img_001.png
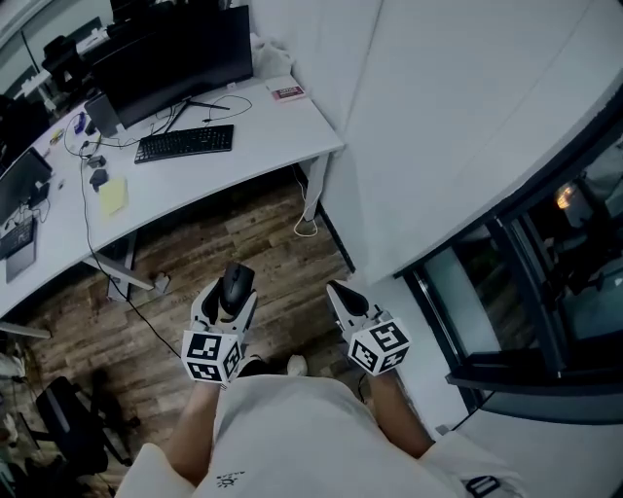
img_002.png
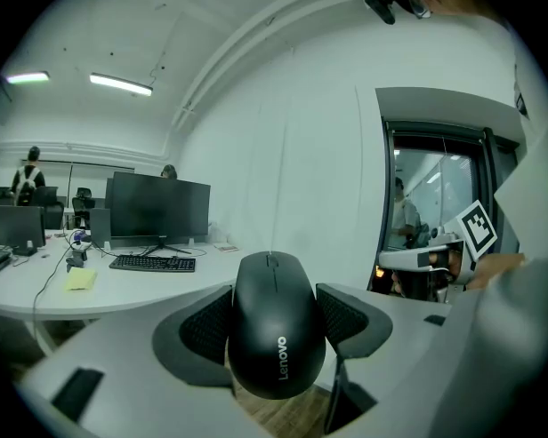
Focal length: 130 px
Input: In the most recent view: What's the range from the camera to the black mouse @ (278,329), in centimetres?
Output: 5.2cm
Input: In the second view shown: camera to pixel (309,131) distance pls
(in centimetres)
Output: 70.2cm
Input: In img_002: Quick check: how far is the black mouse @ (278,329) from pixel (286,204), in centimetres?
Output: 74.7cm
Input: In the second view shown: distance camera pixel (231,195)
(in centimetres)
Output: 116.8cm
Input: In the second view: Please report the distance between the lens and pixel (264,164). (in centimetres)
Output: 91.9cm
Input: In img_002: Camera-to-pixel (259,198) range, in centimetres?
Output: 93.4cm
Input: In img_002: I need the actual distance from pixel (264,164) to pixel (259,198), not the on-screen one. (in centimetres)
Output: 24.7cm
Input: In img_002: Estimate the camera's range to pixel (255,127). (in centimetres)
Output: 101.7cm
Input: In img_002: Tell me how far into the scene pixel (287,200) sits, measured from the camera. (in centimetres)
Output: 78.2cm
